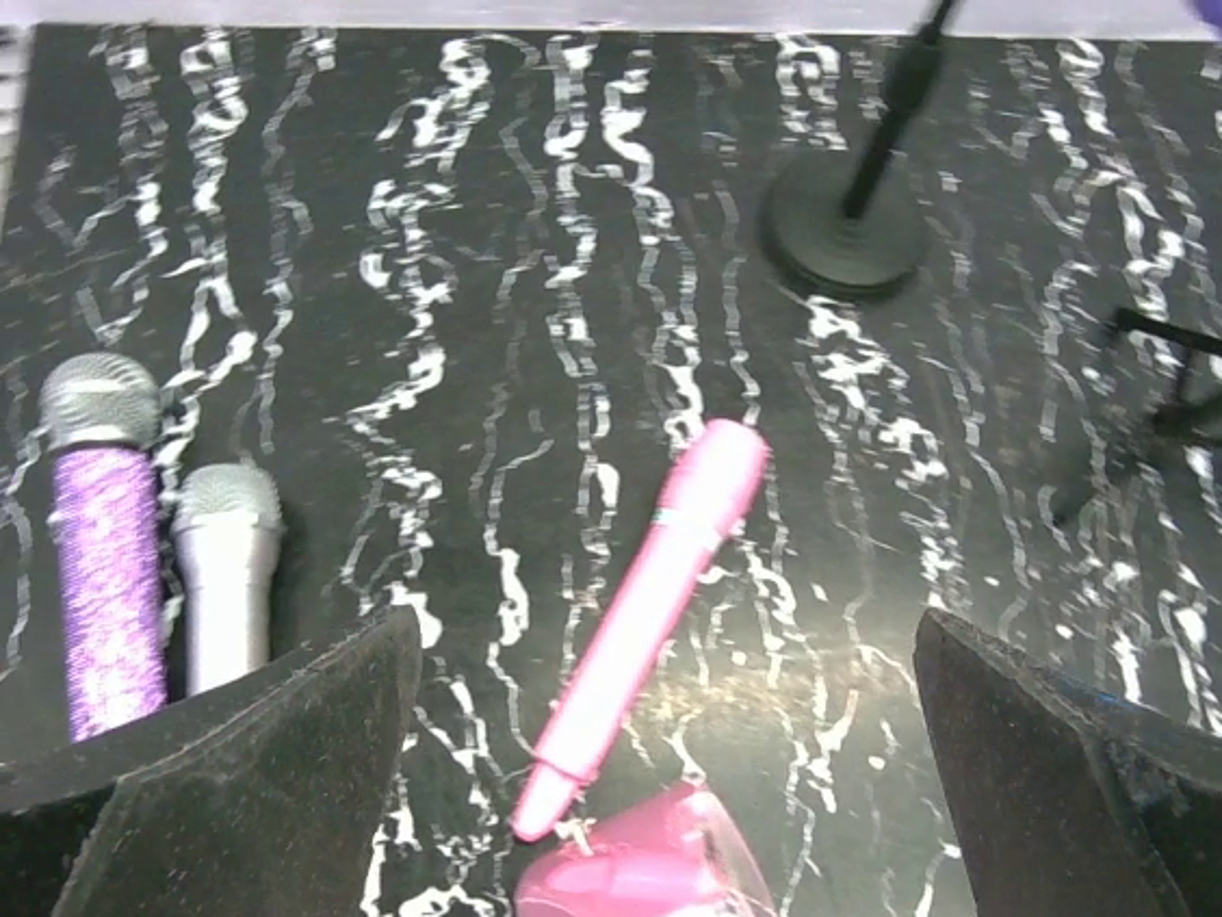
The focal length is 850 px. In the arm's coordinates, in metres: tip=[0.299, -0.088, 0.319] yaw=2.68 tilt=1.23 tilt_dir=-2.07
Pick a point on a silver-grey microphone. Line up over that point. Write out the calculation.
Silver-grey microphone: pixel (228, 525)
Spot straight below the gripper: (600, 770)
Gap right in the picture ≈ -0.186 m
Gap up in the picture ≈ 0.106 m
Picture right, in the arm's axes = (cos(yaw), sin(yaw)) = (cos(2.68), sin(2.68)) = (-0.895, 0.445)
Picture up, in the arm's axes = (-sin(yaw), cos(yaw)) = (-0.445, -0.895)
Move = gap right · picture right + gap up · picture up = -0.186 · (-0.895, 0.445) + 0.106 · (-0.445, -0.895) = (0.119, -0.178) m
Target = tip + move = (0.299, -0.088) + (0.119, -0.178) = (0.418, -0.266) m
Length of the move = √(0.119² + (-0.178)²) = 0.214 m
Lined up to begin with (within 0.02 m)? 0.214 ≥ 0.02, so no
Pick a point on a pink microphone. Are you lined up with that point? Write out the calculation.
Pink microphone: pixel (709, 488)
Spot straight below the gripper: (600, 770)
Gap right in the picture ≈ 0.049 m
Gap up in the picture ≈ 0.139 m
Picture right, in the arm's axes = (cos(yaw), sin(yaw)) = (cos(2.68), sin(2.68)) = (-0.895, 0.445)
Picture up, in the arm's axes = (-sin(yaw), cos(yaw)) = (-0.445, -0.895)
Move = gap right · picture right + gap up · picture up = 0.049 · (-0.895, 0.445) + 0.139 · (-0.445, -0.895) = (-0.106, -0.103) m
Target = tip + move = (0.299, -0.088) + (-0.106, -0.103) = (0.193, -0.191) m
Length of the move = √((-0.106)² + (-0.103)²) = 0.148 m
Lined up (within 0.02 m)? 0.148 ≥ 0.02, so no
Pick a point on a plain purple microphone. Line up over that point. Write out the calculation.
Plain purple microphone: pixel (98, 399)
Spot straight below the gripper: (600, 770)
Gap right in the picture ≈ -0.259 m
Gap up in the picture ≈ 0.169 m
Picture right, in the arm's axes = (cos(yaw), sin(yaw)) = (cos(2.68), sin(2.68)) = (-0.895, 0.445)
Picture up, in the arm's axes = (-sin(yaw), cos(yaw)) = (-0.445, -0.895)
Move = gap right · picture right + gap up · picture up = -0.259 · (-0.895, 0.445) + 0.169 · (-0.445, -0.895) = (0.157, -0.267) m
Target = tip + move = (0.299, -0.088) + (0.157, -0.267) = (0.456, -0.355) m
Length of the move = √(0.157² + (-0.267)²) = 0.310 m
Lined up to begin with (within 0.02 m)? 0.310 ≥ 0.02, so no
